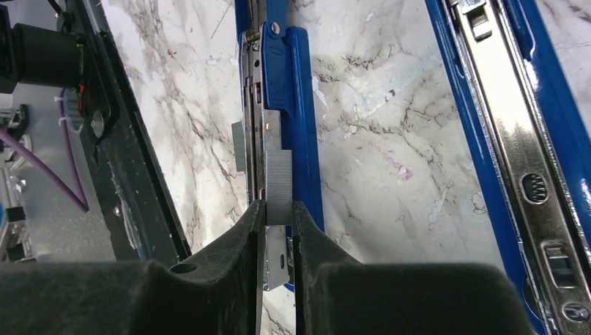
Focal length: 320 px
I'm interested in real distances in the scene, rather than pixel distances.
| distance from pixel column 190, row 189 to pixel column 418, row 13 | 0.206 m |
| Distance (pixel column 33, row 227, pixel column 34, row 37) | 0.471 m |
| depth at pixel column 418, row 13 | 0.140 m |
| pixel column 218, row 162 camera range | 0.236 m |
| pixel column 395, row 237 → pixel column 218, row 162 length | 0.139 m |
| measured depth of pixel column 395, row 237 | 0.155 m |
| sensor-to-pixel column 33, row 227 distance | 0.627 m |
